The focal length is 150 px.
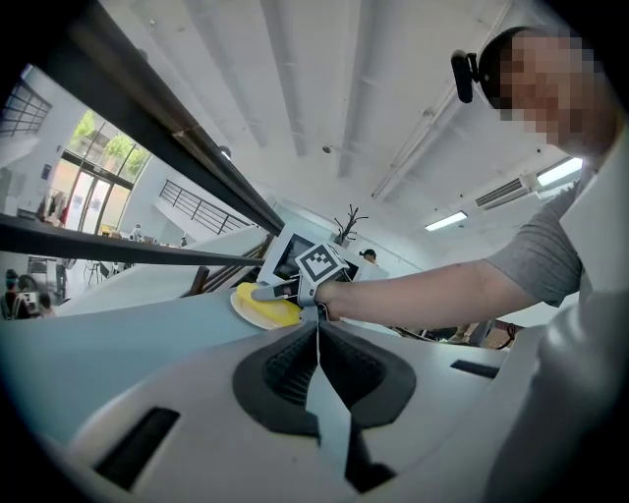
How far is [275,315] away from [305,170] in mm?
4855

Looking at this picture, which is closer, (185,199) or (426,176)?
(426,176)

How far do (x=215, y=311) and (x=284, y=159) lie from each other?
207.36 inches

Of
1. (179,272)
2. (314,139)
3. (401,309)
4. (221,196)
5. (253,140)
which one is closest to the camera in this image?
(401,309)

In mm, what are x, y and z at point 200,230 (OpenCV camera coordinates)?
(-3878, -711, 4260)

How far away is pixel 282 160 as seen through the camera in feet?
14.353

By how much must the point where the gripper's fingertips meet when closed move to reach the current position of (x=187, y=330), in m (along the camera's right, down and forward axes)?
(-0.182, 0.054, 0.039)

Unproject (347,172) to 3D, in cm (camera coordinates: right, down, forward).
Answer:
(91.2, -230.3, 397.5)

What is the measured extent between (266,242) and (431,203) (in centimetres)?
444.3

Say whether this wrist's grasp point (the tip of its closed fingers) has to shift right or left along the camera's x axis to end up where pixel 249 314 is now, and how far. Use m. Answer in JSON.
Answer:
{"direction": "left", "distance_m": 0.137}

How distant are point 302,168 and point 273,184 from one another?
1030 mm

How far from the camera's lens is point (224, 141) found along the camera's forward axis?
4.317 metres

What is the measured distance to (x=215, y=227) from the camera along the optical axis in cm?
427.9

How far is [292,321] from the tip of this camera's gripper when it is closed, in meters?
0.215

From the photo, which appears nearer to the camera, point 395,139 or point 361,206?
point 395,139

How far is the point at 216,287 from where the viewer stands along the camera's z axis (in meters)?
2.576

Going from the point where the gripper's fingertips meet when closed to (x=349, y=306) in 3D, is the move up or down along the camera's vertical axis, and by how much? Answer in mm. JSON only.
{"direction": "down", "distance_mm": 49}

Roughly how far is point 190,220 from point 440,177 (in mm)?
7241

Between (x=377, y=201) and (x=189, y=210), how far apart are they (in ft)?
21.377

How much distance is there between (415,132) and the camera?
168.4 centimetres

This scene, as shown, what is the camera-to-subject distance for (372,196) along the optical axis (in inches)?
158.79

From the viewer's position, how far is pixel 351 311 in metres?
0.267

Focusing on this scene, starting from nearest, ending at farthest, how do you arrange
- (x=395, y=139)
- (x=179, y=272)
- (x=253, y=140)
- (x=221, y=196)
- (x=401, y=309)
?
1. (x=401, y=309)
2. (x=221, y=196)
3. (x=179, y=272)
4. (x=395, y=139)
5. (x=253, y=140)

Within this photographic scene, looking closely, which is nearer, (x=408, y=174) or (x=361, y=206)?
(x=408, y=174)

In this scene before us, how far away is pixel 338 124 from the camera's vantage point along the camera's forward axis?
2576 mm

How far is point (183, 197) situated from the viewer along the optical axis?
4506mm

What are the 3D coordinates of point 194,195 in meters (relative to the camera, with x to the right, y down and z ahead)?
(-4.539, -2.107, 4.427)
